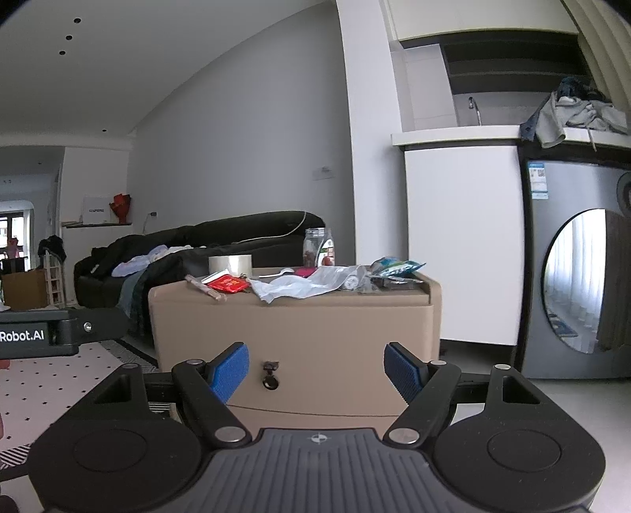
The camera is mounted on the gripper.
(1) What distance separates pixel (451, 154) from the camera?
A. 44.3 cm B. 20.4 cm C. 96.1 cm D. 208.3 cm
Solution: C
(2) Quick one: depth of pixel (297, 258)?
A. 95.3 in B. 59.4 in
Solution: B
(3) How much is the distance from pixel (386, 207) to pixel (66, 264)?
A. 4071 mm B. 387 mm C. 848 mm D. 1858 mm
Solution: A
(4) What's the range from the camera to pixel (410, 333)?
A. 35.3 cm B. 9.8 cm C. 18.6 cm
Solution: A
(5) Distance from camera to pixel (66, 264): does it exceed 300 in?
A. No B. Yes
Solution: A
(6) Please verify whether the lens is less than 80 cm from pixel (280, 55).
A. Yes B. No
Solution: B
